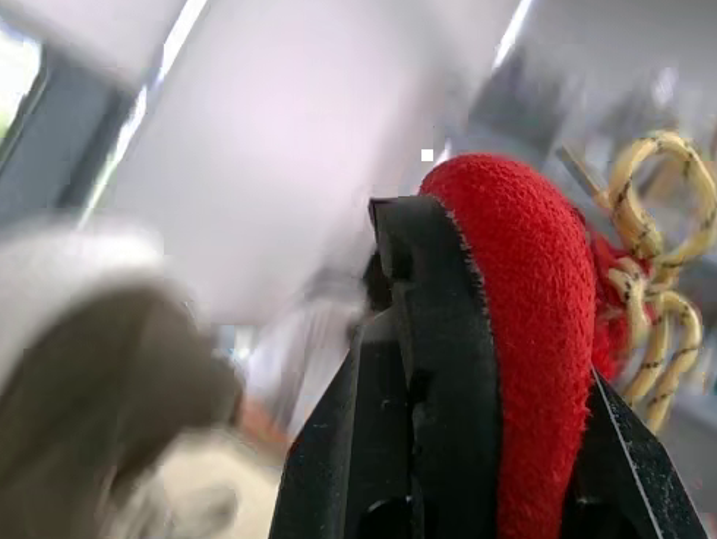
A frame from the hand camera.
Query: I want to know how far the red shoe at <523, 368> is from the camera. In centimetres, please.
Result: 6.0 centimetres.
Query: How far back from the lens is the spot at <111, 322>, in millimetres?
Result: 241 millimetres.
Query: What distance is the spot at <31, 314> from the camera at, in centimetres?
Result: 23.8 centimetres.
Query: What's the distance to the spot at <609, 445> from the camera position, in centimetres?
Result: 6.3 centimetres.
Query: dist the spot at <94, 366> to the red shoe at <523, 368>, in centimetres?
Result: 21.5 centimetres.
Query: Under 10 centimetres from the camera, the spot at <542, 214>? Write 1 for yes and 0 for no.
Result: 1
